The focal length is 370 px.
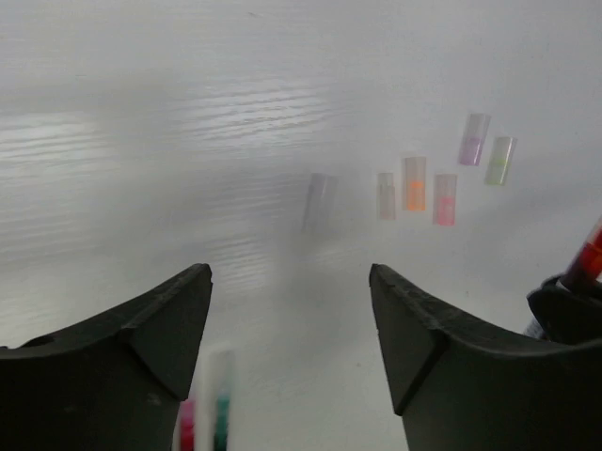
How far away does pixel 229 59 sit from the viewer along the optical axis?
0.208 meters

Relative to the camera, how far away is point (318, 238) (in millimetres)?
256

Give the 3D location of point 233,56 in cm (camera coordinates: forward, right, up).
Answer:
(20.9, -4.0, 9.9)

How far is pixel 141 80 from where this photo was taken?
0.193 meters

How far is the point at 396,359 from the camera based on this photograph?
10.5 cm

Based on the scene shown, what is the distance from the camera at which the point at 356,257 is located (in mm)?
272

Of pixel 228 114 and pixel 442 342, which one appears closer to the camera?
pixel 442 342

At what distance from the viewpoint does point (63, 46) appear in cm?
17.7

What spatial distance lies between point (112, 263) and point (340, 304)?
6.14 inches

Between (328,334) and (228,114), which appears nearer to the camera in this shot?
(228,114)

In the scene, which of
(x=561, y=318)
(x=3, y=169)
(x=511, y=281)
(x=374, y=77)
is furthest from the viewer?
(x=511, y=281)

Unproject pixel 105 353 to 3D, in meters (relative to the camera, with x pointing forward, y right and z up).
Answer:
(0.071, -0.039, -0.024)

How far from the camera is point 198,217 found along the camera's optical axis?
8.66 inches

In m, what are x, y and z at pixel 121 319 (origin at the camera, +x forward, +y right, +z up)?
(0.089, -0.044, -0.022)

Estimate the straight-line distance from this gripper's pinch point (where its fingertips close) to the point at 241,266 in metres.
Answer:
0.095

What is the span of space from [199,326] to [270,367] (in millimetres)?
146

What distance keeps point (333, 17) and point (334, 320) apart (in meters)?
0.207

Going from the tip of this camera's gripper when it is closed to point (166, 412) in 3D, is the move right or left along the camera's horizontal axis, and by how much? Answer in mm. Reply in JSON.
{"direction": "left", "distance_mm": 32}

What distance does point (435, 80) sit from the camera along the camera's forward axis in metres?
0.267

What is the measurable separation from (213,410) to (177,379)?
163 mm

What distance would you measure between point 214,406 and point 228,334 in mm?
53

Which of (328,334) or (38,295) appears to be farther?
(328,334)

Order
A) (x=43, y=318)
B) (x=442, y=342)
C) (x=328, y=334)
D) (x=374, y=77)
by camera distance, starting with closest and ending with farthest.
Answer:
(x=442, y=342)
(x=43, y=318)
(x=374, y=77)
(x=328, y=334)

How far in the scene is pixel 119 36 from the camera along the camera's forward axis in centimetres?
18.5

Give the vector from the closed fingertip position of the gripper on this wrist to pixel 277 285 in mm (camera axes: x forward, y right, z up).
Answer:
(101, -12, -21)

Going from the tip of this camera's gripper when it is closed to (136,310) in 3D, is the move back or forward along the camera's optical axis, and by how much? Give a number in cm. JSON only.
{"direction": "back", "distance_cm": 5.4}
